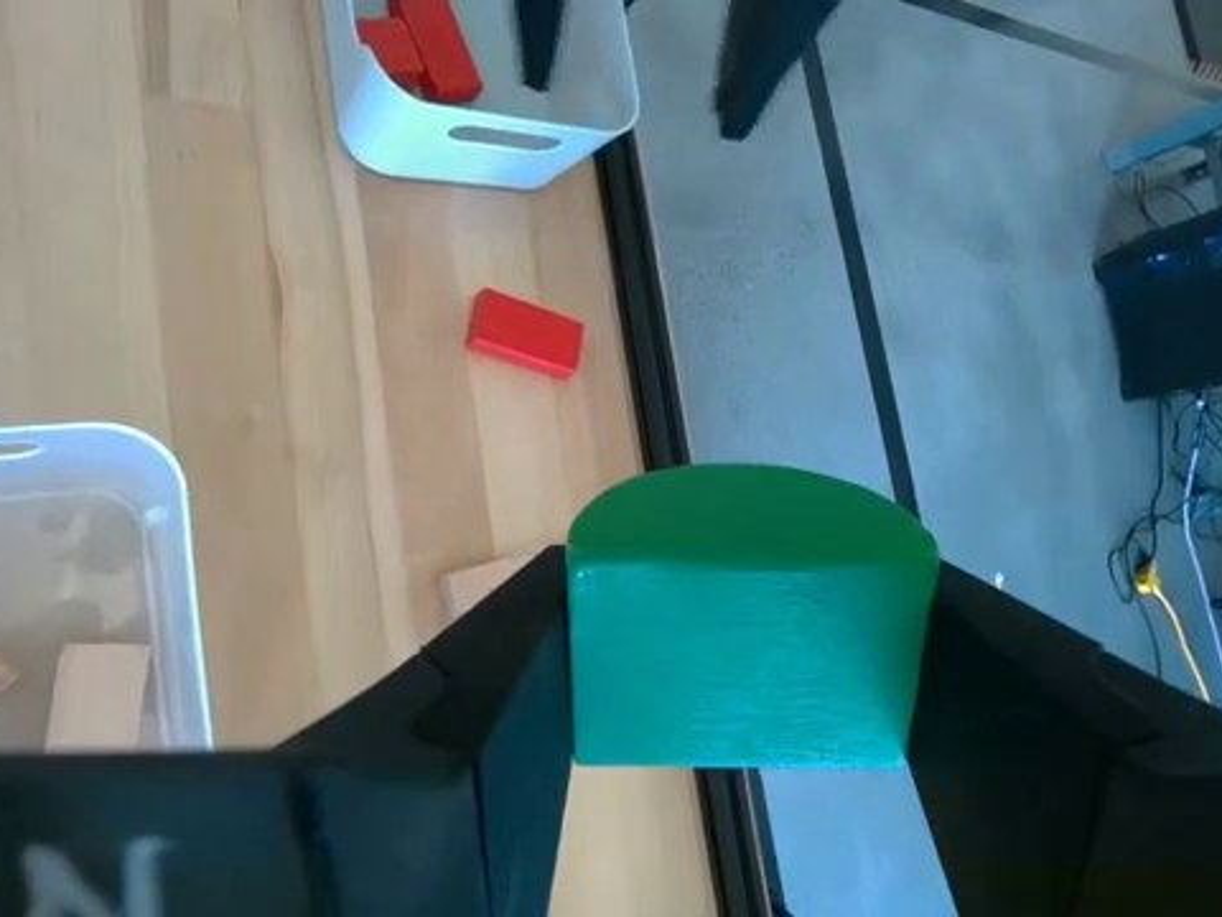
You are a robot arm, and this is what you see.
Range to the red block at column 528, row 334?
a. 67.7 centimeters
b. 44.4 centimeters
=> b. 44.4 centimeters
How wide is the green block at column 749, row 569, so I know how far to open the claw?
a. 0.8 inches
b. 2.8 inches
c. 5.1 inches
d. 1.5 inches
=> d. 1.5 inches
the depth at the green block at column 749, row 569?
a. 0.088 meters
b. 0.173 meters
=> a. 0.088 meters
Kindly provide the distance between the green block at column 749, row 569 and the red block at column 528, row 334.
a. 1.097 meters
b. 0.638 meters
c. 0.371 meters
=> c. 0.371 meters
